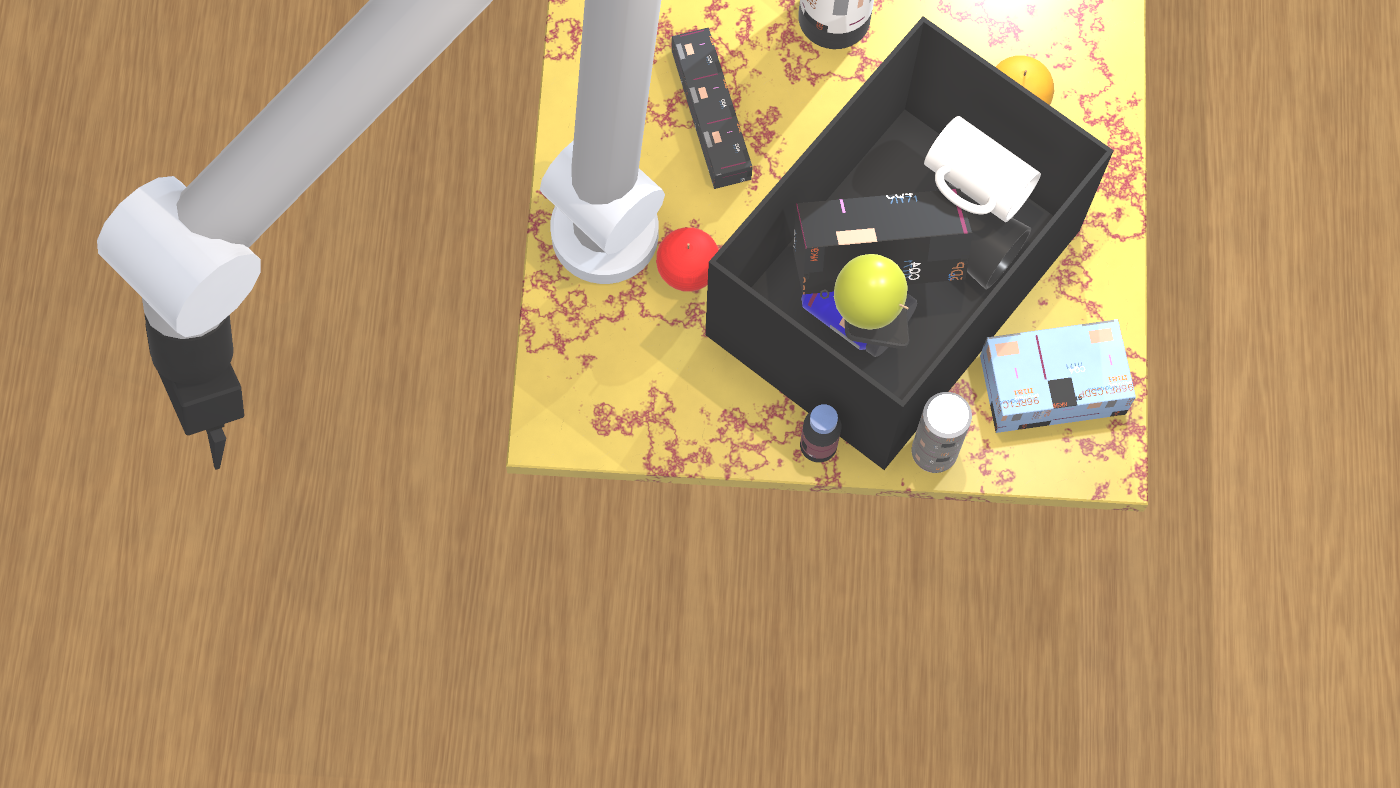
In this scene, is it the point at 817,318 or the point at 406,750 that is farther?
the point at 406,750

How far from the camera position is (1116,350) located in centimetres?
261.8

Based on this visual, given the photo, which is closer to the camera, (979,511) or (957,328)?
(957,328)

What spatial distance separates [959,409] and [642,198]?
1.368 ft

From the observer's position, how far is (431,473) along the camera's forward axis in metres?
3.531

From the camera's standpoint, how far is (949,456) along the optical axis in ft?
8.448

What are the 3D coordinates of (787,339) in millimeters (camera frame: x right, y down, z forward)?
(94, -59, 2501)

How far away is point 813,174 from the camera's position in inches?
102.29

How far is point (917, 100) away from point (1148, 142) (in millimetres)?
1099

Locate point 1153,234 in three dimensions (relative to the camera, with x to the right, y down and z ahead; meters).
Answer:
(0.718, -0.252, 3.679)

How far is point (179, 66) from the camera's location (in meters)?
3.752

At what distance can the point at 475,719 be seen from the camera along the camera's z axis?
340.7 centimetres

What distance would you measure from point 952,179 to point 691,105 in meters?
0.348

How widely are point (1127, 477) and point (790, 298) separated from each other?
43.6 cm

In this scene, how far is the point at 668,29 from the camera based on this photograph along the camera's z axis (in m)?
2.813

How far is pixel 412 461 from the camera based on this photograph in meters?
3.537

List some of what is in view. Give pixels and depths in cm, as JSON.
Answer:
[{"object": "box", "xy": [711, 108], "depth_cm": 273.6}, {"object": "can", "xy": [941, 432], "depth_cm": 250.7}]

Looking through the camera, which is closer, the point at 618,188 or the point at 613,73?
the point at 613,73
